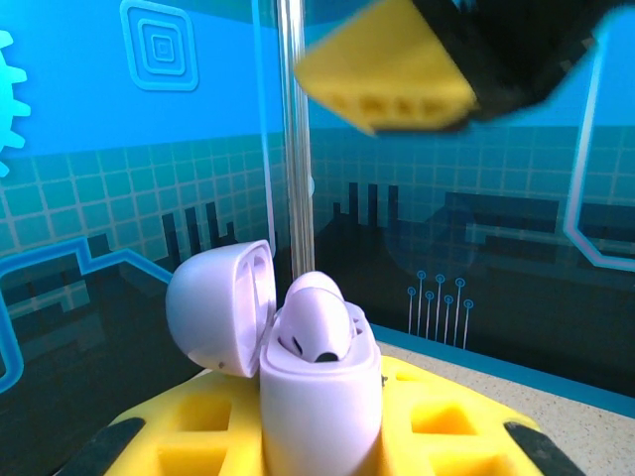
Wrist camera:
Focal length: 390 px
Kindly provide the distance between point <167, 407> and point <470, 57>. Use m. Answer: ~0.143 meters
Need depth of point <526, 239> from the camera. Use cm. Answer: ~62.4 centimeters
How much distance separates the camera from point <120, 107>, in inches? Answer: ~20.3 inches
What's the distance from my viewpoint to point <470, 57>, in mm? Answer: ~137 millimeters
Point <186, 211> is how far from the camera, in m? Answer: ~0.626 meters
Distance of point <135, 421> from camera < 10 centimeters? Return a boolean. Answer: True
